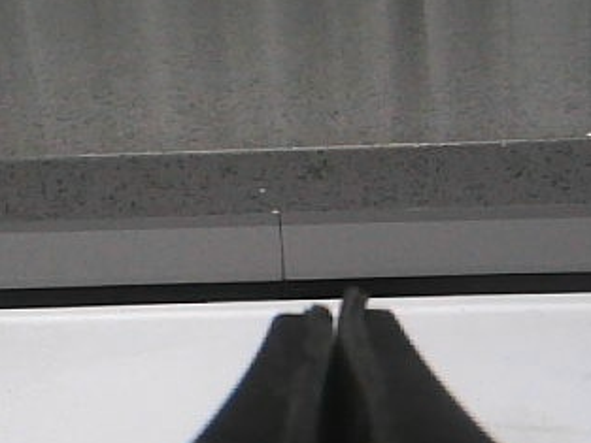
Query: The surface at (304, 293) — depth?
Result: 22.3 inches.
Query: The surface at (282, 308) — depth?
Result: 21.6 inches.
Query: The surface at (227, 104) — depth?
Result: 23.9 inches.
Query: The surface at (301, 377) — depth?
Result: 4.0 inches.
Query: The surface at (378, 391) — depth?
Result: 3.8 inches.
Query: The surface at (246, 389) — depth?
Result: 4.0 inches.
